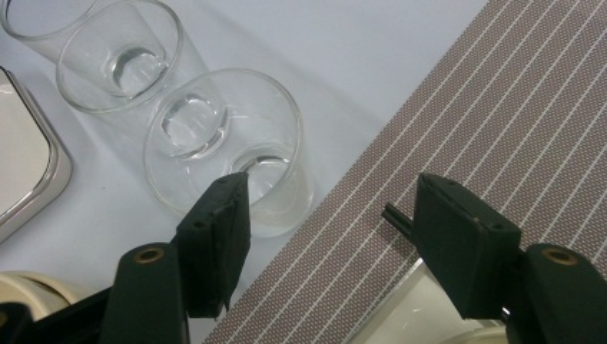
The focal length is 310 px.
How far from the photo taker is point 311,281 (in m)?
0.19

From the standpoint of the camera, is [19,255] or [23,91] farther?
[23,91]

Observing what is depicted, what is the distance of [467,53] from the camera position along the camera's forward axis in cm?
22.4

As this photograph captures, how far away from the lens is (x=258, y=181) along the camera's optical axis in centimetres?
21.7

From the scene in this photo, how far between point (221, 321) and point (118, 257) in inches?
3.49

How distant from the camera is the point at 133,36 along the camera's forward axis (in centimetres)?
20.9

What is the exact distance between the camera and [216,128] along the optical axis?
22.9 cm

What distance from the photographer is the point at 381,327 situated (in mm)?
176

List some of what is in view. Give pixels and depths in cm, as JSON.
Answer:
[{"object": "mat", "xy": [501, 108], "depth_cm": 20.7}]

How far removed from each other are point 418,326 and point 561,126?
155 millimetres

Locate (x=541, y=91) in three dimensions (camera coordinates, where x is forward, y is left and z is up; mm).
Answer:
(206, -160, 55)

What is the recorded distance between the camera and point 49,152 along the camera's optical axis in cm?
22.4

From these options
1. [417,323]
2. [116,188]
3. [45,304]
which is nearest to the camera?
[45,304]

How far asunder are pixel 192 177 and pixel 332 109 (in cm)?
11.3

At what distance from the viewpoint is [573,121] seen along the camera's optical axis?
0.20 m

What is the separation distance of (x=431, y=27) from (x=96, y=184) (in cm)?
28.2

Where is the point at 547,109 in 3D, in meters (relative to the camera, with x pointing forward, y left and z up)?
(0.202, -0.161, 0.042)
